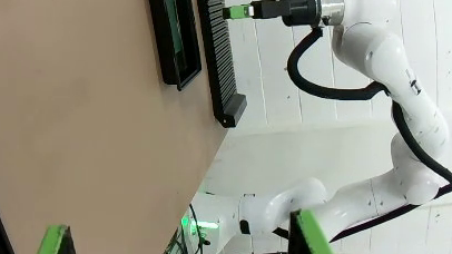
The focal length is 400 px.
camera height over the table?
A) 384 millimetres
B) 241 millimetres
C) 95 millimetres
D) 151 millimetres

B) 241 millimetres

